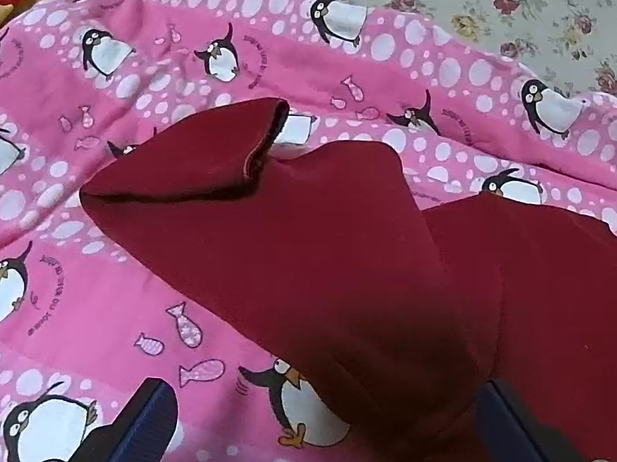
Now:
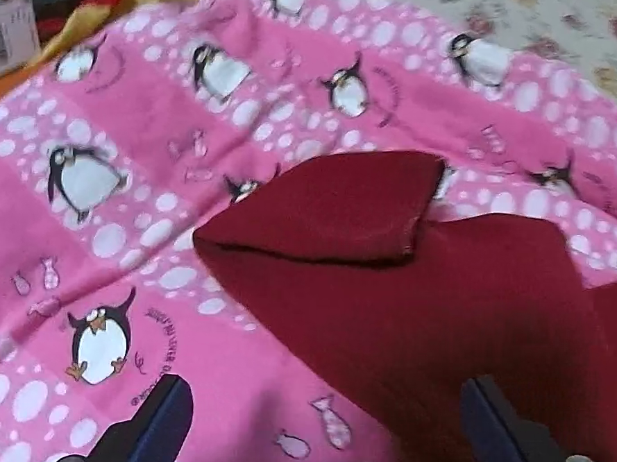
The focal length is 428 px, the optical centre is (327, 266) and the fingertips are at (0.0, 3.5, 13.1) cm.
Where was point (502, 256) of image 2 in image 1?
[338, 179]
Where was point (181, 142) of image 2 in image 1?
[72, 116]
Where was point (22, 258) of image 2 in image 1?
out of view
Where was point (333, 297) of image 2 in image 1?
[187, 224]
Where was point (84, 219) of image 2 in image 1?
out of view
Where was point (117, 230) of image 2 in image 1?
[18, 196]
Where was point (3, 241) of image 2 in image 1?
out of view
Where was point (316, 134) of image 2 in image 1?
[190, 100]
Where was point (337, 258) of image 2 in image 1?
[191, 194]
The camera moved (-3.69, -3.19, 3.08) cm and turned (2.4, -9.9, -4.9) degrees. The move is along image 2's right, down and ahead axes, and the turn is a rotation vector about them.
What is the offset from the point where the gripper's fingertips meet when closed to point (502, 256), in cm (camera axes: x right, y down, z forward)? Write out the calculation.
Match in image 1: (338, 179)
Lens distortion: too large to triangulate
Depth by eye ≈ 18.3 cm
Right of the camera ≈ 8.0 cm
Down from the camera ≈ -0.5 cm
Offset = (right, down, depth) − fingertips = (8.0, -0.5, 18.3) − (0.0, 3.5, 13.1) = (8.0, -4.0, 5.2) cm
Between the fingers? no
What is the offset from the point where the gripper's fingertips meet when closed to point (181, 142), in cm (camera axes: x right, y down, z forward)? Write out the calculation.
Match in image 1: (72, 116)
Lens distortion: too large to triangulate
Depth by eye ≈ 28.4 cm
Right of the camera ≈ -10.4 cm
Down from the camera ≈ -8.9 cm
Offset = (right, down, depth) − fingertips = (-10.4, -8.9, 28.4) − (0.0, 3.5, 13.1) = (-10.4, -12.4, 15.3) cm
Between the fingers? no
